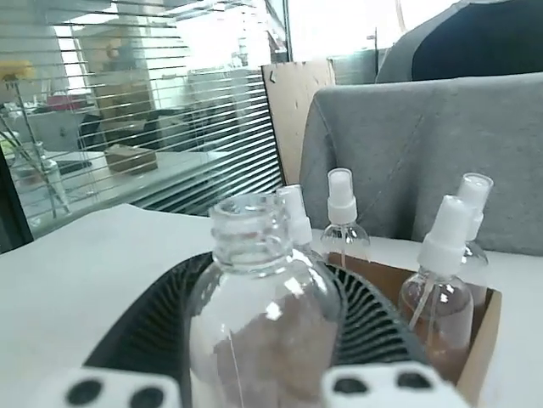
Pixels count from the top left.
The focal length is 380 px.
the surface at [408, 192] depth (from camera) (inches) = 19
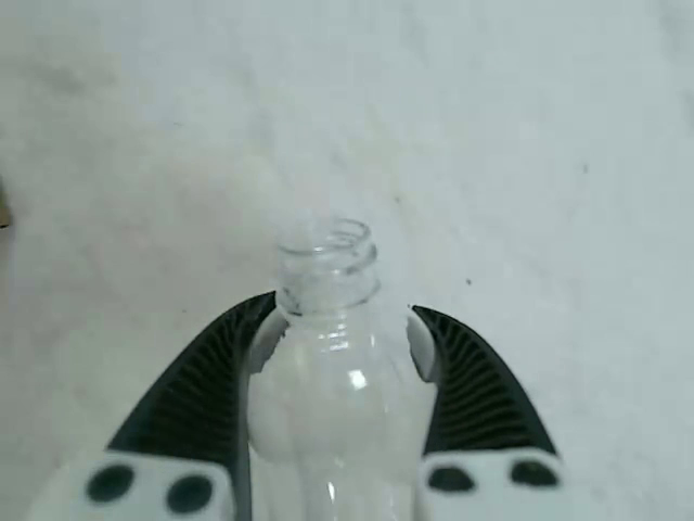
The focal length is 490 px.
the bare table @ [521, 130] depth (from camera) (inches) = 7
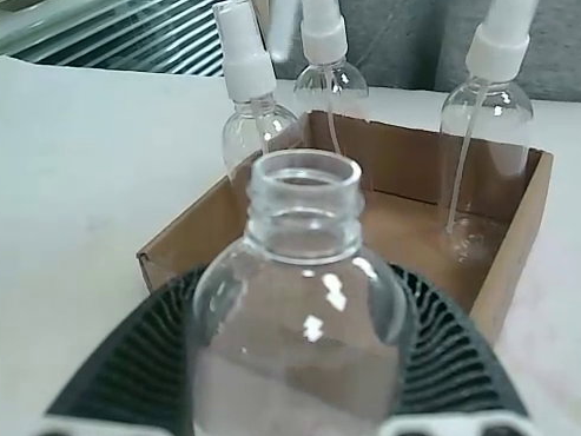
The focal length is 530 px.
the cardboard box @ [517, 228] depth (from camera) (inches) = 9
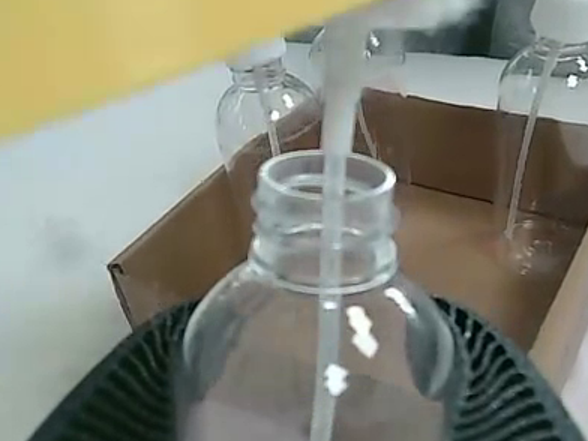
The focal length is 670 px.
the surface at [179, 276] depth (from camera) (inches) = 11
